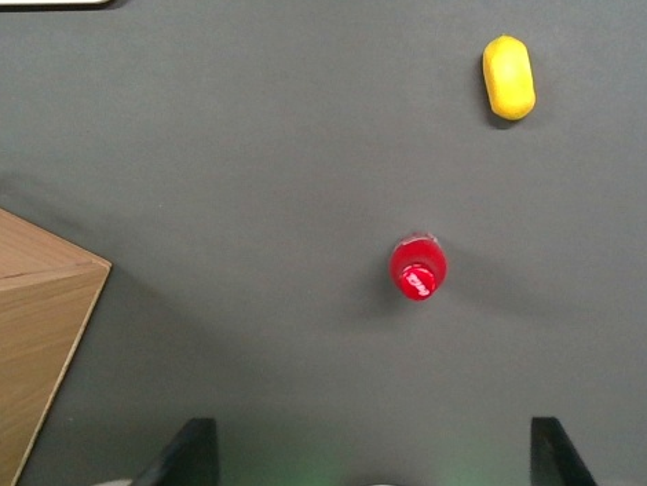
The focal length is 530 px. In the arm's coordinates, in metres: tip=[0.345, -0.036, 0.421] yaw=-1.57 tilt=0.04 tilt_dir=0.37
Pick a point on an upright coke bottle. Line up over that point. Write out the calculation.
Upright coke bottle: at (417, 267)
Spot straight below the gripper: (395, 283)
Error right in the picture ≈ 0.017 m
Error up in the picture ≈ 0.013 m
Picture right, in the arm's axes = (cos(yaw), sin(yaw)) = (cos(-1.57), sin(-1.57)) = (0.001, -1.000)
Picture up, in the arm's axes = (-sin(yaw), cos(yaw)) = (1.000, 0.001)
Move = error right × picture right + error up × picture up = 0.017 × (0.001, -1.000) + 0.013 × (1.000, 0.001) = (0.013, -0.017) m
New position = tip + move = (0.345, -0.036) + (0.013, -0.017) = (0.358, -0.053) m
Distance to move = √(0.013² + (-0.017)²) = 0.021 m
Already lined up (within 0.02 m)? 0.021 ≥ 0.02, so no
